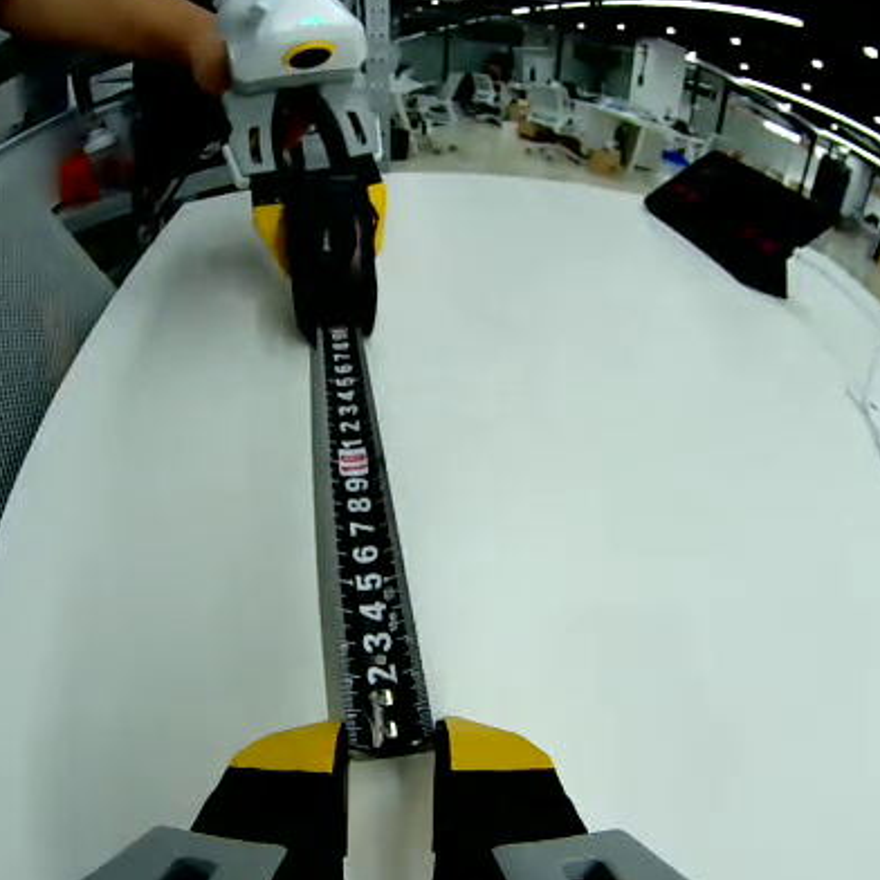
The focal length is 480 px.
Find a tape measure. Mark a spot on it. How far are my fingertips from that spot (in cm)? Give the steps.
Where the fingertips would meet: pixel (407, 702), depth ≈ 12.5 cm
Tape measure: pixel (382, 706), depth ≈ 11.8 cm
Ahead = object depth − fingertip depth = 11.8 − 12.5 = -0.7 cm
Right of the fingertips ≈ -0.7 cm
Down from the fingertips ≈ -0.3 cm
Straight-line distance = √(ahead² + right² + down²) = √((-0.7)² + (-0.7)² + (-0.3)²) = 1.0 cm
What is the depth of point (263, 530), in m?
0.172
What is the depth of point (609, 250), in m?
0.346
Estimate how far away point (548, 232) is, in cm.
35.9
